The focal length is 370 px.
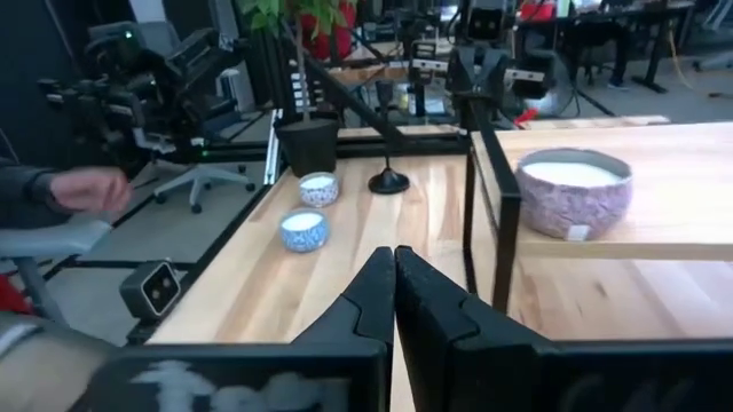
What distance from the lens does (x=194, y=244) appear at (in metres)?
2.071

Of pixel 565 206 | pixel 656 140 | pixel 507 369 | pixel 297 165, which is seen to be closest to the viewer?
pixel 507 369

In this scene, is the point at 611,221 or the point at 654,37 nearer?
the point at 611,221

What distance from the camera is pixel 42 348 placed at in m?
0.373

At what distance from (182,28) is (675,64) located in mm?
5058

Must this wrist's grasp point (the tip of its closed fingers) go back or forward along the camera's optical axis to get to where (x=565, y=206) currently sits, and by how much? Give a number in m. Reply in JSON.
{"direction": "forward", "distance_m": 0.088}

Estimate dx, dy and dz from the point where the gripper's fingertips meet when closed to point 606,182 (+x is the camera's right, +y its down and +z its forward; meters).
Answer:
(0.118, -0.030, 0.087)

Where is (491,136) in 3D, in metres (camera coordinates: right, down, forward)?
(0.094, -0.050, 0.274)

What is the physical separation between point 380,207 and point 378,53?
1.416 meters

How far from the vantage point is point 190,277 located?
0.456m

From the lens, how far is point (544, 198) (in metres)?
0.202

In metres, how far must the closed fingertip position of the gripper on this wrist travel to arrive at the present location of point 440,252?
0.354

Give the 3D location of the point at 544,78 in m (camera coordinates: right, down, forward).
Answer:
(0.233, -0.163, 0.479)

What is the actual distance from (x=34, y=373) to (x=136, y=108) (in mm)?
338

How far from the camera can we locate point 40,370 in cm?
35.4

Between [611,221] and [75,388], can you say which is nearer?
[611,221]

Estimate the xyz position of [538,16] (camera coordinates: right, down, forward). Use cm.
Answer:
(161.5, -173.4, 341.3)

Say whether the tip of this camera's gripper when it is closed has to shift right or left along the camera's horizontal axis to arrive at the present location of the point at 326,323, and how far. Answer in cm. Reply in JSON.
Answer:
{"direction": "left", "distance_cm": 1.7}

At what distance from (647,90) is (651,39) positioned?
513 mm

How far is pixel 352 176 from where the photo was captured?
66.4 centimetres

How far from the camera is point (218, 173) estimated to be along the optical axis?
2675mm

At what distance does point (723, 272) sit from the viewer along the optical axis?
375 mm

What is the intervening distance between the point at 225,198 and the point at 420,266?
2631 millimetres

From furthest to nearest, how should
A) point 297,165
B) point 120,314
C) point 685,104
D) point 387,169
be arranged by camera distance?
point 685,104
point 120,314
point 297,165
point 387,169

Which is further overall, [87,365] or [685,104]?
[685,104]

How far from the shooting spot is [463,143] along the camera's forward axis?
0.707 metres

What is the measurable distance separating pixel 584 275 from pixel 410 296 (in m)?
0.386
